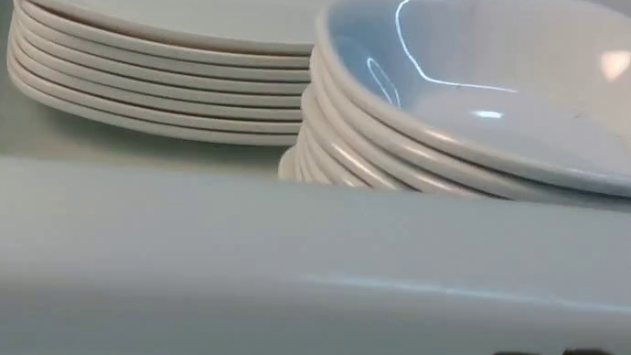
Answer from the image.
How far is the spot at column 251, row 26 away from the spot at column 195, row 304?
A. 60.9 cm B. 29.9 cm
B.
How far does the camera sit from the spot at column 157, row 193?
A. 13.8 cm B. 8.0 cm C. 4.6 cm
A.
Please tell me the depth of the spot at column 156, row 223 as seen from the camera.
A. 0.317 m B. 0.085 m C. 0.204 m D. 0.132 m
D.
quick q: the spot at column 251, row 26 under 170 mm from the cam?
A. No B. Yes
A.
